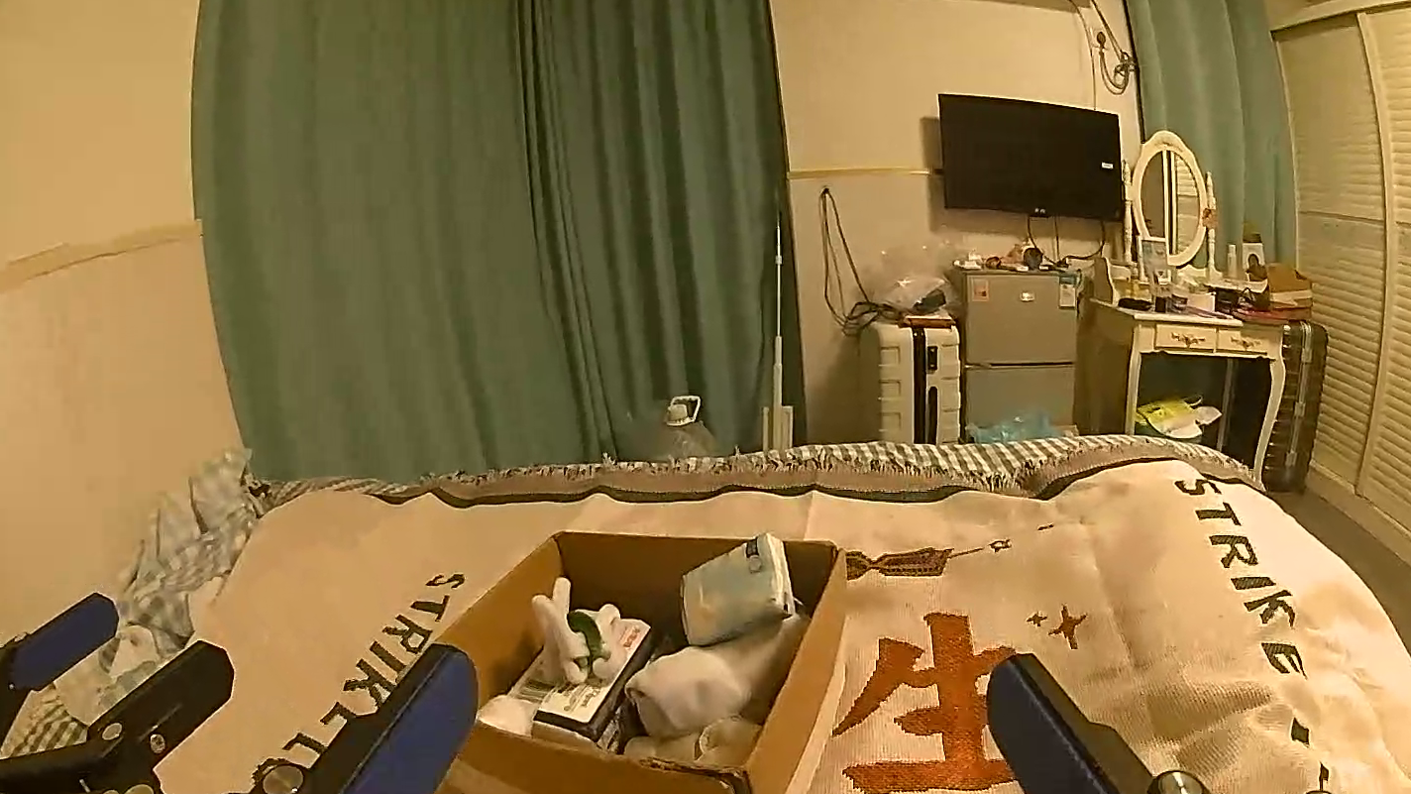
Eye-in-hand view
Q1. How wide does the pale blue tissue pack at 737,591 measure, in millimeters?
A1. 52 millimeters

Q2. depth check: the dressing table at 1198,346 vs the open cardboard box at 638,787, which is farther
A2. the dressing table

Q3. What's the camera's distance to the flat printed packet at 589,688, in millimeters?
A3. 359 millimeters

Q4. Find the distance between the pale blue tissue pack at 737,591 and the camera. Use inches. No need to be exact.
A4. 14 inches

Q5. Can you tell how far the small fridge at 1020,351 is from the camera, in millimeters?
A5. 1755 millimeters

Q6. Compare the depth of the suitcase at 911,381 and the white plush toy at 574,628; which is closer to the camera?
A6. the white plush toy

